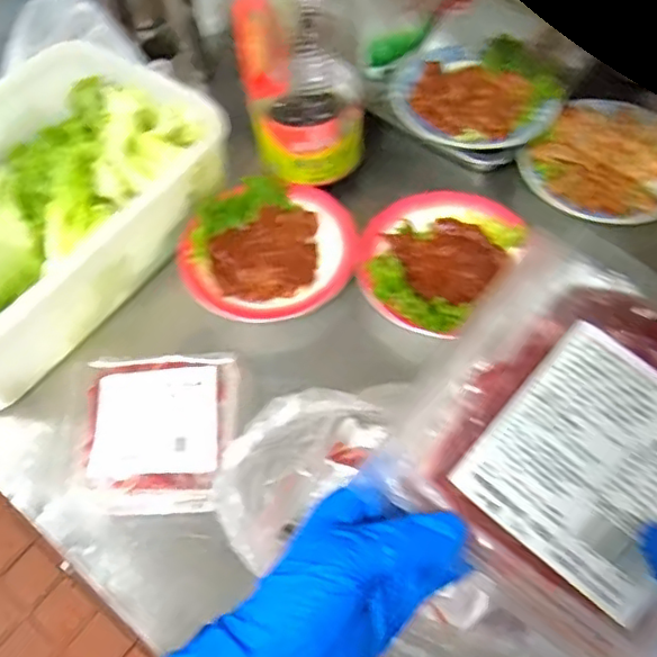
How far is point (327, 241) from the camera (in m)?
0.642
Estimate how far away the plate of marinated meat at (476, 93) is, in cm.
70.8
